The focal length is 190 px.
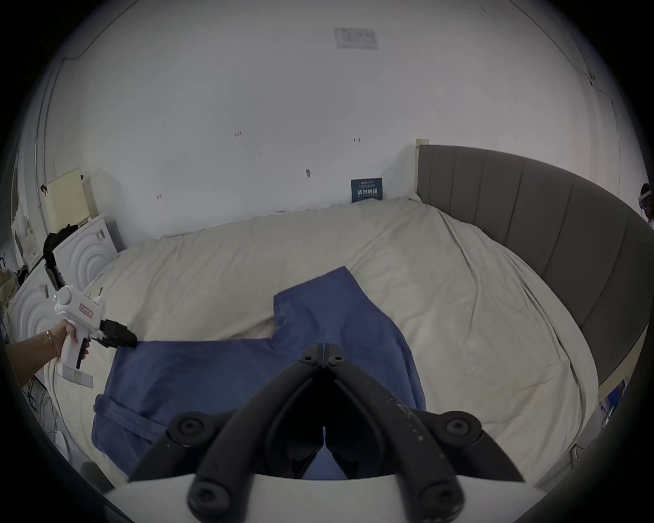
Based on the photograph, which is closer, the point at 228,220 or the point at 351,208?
the point at 351,208

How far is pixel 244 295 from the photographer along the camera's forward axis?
41.3 cm

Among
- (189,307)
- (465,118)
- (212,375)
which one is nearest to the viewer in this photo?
(212,375)

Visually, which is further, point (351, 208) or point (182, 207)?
point (182, 207)

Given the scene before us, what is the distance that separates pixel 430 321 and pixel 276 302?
29.0 centimetres

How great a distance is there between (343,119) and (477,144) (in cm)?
89.6

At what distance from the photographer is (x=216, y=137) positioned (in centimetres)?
77.6

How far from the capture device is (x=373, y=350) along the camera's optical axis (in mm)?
249

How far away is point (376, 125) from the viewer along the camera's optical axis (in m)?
0.82

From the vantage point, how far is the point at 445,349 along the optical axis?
254mm

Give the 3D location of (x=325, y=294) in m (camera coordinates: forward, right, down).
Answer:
(0.353, -0.003, 0.060)

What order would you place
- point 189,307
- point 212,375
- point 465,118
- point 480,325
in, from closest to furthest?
point 212,375
point 480,325
point 189,307
point 465,118

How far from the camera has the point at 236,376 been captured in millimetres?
242

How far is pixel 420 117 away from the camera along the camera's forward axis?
0.79 m

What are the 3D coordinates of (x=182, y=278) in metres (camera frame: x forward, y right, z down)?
(0.493, -0.453, 0.052)

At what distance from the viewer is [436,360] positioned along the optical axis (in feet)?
0.80

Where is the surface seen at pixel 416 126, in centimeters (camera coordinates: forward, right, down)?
(81.8, 48.9, -74.8)

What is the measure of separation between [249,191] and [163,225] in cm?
68.6

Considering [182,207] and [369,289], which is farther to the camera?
[182,207]

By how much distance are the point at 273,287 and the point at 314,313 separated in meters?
0.15

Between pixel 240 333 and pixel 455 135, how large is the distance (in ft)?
4.56

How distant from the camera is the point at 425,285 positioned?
0.37 metres

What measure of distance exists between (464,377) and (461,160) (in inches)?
26.71
